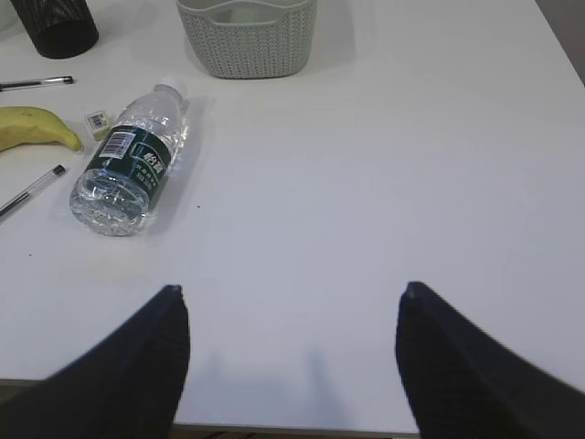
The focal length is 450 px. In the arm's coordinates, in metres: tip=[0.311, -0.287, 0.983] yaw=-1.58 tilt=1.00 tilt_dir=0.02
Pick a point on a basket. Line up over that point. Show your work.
Basket: at (247, 41)
Going straight down, the gripper lands at: (299, 412)
Gap right in the image ≈ -0.044 m
Gap up in the image ≈ 0.359 m
Image right, in the arm's axes = (cos(yaw), sin(yaw)) = (cos(-1.58), sin(-1.58)) = (-0.009, -1.000)
Image up, in the arm's axes = (-sin(yaw), cos(yaw)) = (1.000, -0.009)
Move = gap right * image right + gap up * image up = -0.044 * (-0.009, -1.000) + 0.359 * (1.000, -0.009) = (0.359, 0.041) m
New position = tip + move = (0.311, -0.287) + (0.359, 0.041) = (0.670, -0.246) m
Length of the move = sqrt(0.359^2 + 0.041^2) = 0.361 m
Lined up before the move (within 0.02 m)? 0.361 >= 0.02, so no
